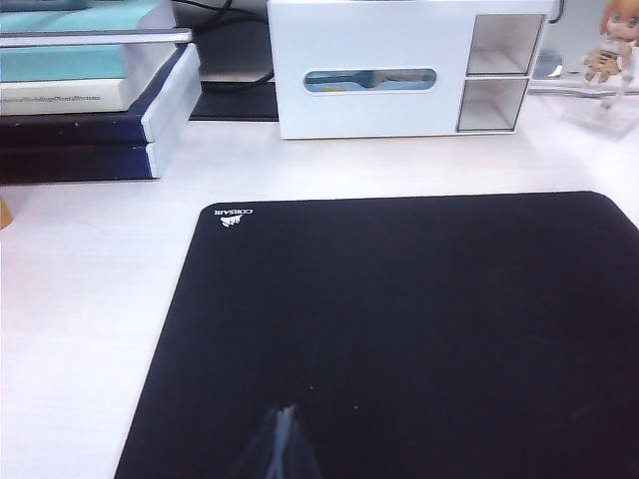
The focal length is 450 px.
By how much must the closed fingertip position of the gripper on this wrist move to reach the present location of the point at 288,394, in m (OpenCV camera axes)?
(-0.010, 0.040, 0.130)

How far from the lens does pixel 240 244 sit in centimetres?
32.2

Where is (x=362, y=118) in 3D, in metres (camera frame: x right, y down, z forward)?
(0.036, -0.115, 0.436)

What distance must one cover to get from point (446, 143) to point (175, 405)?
338mm

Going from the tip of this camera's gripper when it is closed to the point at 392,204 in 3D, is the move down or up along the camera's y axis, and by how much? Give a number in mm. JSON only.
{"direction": "up", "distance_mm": 64}

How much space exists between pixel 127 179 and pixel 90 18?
0.186 meters

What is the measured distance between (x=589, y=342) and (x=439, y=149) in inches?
9.28

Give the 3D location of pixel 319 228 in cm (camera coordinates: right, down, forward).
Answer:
(-0.4, -0.7, 33.4)

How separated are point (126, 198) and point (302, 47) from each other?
197mm

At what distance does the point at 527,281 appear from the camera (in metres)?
0.284

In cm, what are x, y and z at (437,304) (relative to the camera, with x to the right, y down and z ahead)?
(6.7, 4.0, 27.1)

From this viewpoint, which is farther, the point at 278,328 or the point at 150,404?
the point at 278,328

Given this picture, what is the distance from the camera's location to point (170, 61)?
0.469 meters

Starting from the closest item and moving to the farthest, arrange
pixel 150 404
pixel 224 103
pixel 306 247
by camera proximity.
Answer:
1. pixel 150 404
2. pixel 306 247
3. pixel 224 103

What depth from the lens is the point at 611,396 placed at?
0.723 ft

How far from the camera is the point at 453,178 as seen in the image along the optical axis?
1.279 ft

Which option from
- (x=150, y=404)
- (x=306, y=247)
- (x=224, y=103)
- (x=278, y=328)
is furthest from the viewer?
(x=224, y=103)

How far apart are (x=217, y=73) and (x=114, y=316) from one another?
41.4cm

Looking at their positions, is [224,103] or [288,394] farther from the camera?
[224,103]

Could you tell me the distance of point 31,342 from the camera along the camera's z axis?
26.0 centimetres

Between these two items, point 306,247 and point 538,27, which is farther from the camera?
point 538,27

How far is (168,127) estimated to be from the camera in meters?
0.427

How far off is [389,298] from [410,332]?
2.8 centimetres

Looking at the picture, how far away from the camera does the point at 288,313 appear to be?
0.880ft

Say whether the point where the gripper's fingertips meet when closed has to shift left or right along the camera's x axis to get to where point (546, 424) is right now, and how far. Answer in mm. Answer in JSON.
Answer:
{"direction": "right", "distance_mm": 111}

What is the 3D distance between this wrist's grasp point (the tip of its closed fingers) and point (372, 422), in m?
0.130

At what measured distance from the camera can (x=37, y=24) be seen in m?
0.453
